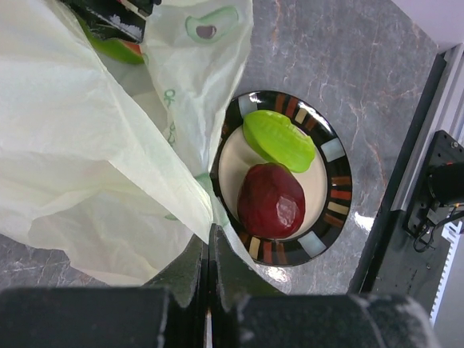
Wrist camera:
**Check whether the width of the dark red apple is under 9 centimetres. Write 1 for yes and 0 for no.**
1

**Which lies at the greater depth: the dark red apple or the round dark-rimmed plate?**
the round dark-rimmed plate

